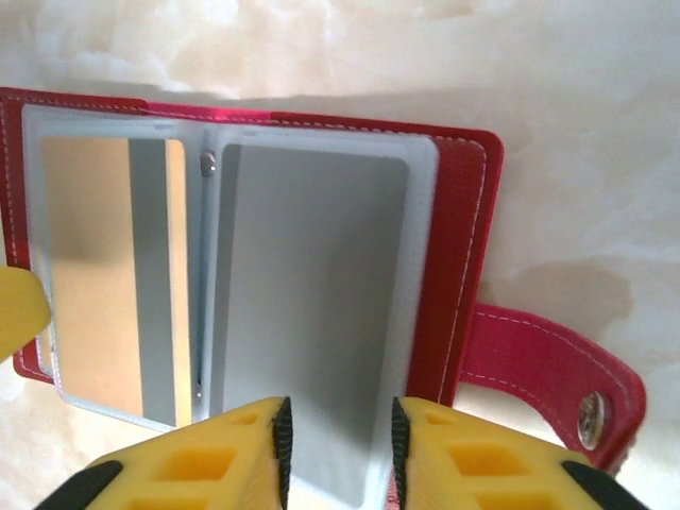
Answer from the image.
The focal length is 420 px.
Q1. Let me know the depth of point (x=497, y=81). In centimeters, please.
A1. ~9.8 centimeters

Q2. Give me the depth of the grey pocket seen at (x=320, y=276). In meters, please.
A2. ~0.103 meters

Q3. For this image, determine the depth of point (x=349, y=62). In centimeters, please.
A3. ~10.9 centimeters

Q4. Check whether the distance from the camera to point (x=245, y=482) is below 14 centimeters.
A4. yes

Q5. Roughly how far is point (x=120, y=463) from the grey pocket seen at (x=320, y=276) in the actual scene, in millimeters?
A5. ~56 millimeters

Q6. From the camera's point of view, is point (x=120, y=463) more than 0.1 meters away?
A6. no

